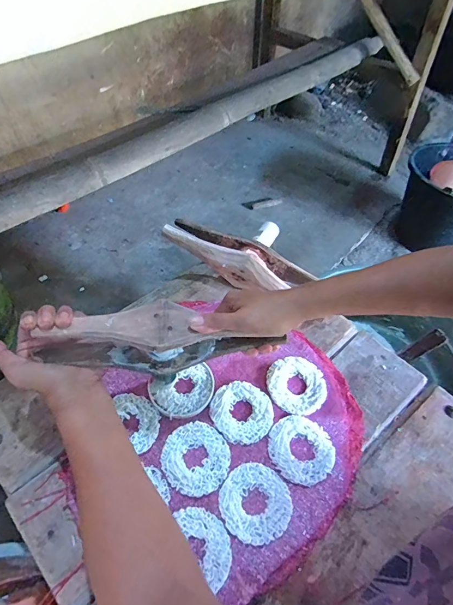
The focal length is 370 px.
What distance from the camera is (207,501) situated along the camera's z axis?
423 mm

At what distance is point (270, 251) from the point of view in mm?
597

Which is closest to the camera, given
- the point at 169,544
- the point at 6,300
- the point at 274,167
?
the point at 169,544

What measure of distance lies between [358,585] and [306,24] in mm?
2173

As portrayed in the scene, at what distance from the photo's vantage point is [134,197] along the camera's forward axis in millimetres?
1301

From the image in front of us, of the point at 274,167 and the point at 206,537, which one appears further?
the point at 274,167

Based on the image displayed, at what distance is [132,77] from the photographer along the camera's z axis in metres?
1.20

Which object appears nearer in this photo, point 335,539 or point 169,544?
point 169,544

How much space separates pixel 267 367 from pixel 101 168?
54.5 cm

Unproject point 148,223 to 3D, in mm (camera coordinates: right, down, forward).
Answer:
(-262, -262, 1206)

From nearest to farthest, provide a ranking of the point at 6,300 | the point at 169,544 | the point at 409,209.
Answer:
the point at 169,544 → the point at 6,300 → the point at 409,209

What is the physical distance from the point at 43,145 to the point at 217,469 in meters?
1.11

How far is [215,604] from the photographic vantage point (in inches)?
11.94

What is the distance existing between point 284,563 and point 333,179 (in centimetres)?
137.7

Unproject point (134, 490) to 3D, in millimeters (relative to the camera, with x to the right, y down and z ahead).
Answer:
(-84, 172, 337)

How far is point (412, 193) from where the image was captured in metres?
1.07

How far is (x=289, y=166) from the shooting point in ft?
4.83

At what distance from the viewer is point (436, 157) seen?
1173 millimetres

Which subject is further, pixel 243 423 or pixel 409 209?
pixel 409 209

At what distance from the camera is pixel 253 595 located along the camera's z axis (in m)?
0.38

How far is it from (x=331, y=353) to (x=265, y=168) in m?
1.05

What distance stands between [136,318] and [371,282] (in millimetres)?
257

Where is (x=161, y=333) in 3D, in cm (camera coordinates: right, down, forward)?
(-6.9, 3.2, 38.5)
